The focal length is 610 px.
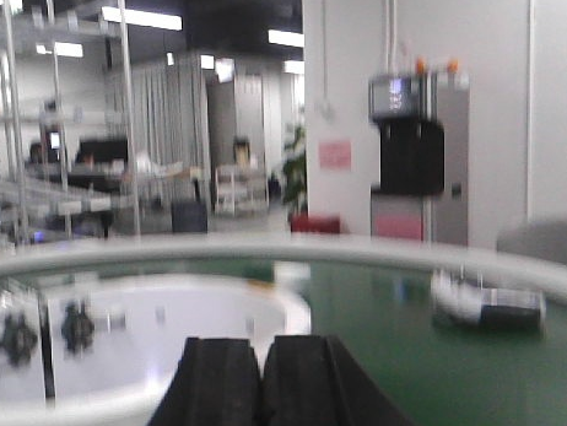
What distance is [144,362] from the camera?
1.151 meters

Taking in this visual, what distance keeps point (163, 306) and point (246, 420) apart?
1101 millimetres

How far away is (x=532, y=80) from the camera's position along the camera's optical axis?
3.187 metres

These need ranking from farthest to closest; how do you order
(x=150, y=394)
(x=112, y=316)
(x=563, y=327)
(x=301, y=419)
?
(x=112, y=316) > (x=563, y=327) > (x=150, y=394) > (x=301, y=419)

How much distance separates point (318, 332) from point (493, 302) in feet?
0.907

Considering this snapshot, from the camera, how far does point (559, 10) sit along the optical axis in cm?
307.3

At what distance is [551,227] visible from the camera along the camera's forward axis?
5.145 ft

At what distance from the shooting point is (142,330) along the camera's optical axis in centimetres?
115.1

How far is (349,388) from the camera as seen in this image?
0.101 metres

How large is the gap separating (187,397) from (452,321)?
0.965 m

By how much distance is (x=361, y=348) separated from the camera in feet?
2.955

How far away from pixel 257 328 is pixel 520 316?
0.430 m

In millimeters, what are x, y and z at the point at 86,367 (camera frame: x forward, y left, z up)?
(1118, 367, -289)

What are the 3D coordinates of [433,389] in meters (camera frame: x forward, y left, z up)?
(0.743, -0.182, -0.215)

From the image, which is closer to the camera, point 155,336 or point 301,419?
point 301,419

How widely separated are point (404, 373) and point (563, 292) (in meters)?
0.467

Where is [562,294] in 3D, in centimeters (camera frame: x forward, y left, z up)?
(110.8, -49.7, -14.5)

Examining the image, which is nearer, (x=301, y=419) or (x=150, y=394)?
(x=301, y=419)

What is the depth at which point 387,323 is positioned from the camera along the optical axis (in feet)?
3.304

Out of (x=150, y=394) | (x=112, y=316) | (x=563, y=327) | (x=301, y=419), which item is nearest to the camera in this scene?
(x=301, y=419)

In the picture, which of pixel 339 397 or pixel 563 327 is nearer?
pixel 339 397

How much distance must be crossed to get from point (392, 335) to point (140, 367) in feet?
1.632

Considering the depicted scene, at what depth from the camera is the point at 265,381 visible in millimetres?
103
